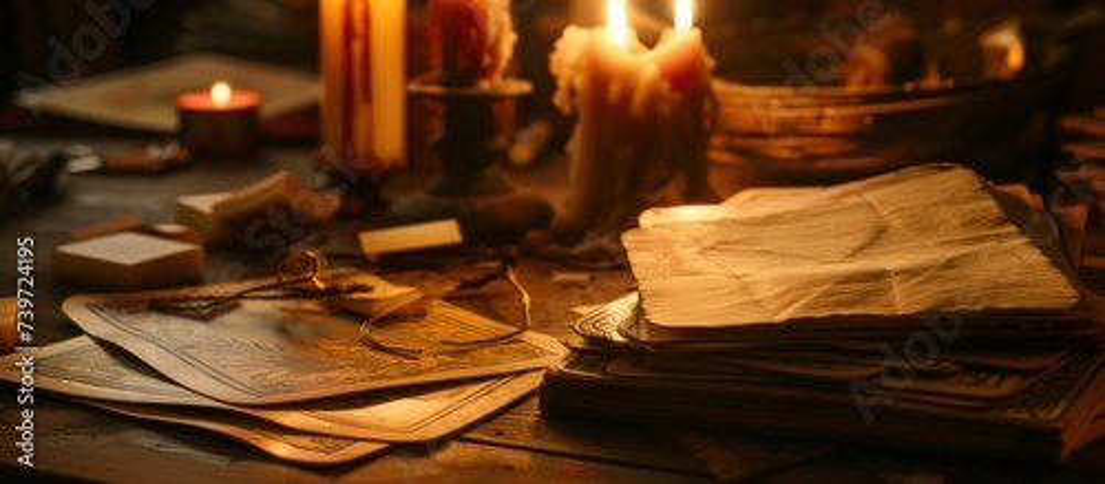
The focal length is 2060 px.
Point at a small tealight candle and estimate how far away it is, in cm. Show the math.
Pixel: (219, 120)
Opposite edges: (180, 120), (257, 122)
Span in the image = sqrt((257 - 180)**2 + (122 - 120)**2) = 77 px
Real span ~ 4.2 cm
Depth = focal length * real span / span in the image = 2060 * 4.2 / 77 = 112.4 cm
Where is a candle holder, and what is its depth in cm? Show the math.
Pixel: (474, 169)
Opposite edges: (460, 87), (487, 244)
Span in the image = sqrt((487 - 460)**2 + (244 - 87)**2) = 159 px
Real span ~ 7.2 cm
Depth = focal length * real span / span in the image = 2060 * 7.2 / 159 = 93.3 cm
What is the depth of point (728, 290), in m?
0.759
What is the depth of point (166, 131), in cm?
117.6
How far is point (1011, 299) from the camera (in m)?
0.734
